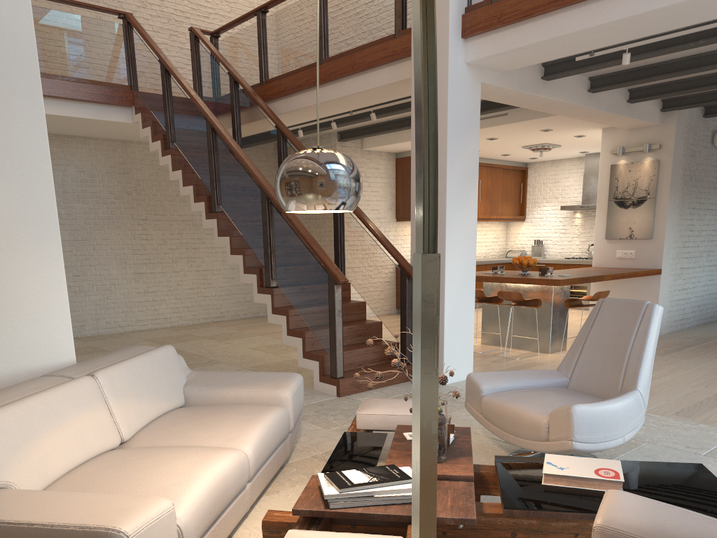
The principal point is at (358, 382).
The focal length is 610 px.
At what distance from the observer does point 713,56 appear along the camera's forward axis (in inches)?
226

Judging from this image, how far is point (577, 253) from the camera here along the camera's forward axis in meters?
12.0

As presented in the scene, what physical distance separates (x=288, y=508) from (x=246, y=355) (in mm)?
4512

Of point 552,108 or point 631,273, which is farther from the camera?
point 631,273

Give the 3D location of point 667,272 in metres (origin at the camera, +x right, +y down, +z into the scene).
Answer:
(4.22, -1.50, 8.33)

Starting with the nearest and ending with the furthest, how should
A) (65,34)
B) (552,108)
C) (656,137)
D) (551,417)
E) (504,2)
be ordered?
(551,417) → (504,2) → (552,108) → (65,34) → (656,137)

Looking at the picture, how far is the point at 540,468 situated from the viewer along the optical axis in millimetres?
2832

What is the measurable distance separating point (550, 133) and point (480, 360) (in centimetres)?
406

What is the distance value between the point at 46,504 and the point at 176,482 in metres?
0.50

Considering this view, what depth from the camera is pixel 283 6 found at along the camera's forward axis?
10.2m

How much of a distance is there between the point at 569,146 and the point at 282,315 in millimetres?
6876

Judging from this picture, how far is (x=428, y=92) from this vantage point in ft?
1.57

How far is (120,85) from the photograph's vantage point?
7.60m

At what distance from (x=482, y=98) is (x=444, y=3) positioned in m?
1.20

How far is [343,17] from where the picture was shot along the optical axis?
6406 mm

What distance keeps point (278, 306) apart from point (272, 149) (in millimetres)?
2311

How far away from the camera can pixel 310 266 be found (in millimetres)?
5574

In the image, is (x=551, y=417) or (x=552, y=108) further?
(x=552, y=108)

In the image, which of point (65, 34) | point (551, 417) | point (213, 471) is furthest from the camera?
point (65, 34)

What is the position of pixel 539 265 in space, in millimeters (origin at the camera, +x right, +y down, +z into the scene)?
(3548, -2292, 11964)

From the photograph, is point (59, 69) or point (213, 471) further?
point (59, 69)

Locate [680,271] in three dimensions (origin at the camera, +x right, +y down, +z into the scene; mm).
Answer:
(4524, -1566, 8583)

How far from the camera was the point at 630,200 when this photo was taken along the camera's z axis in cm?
833
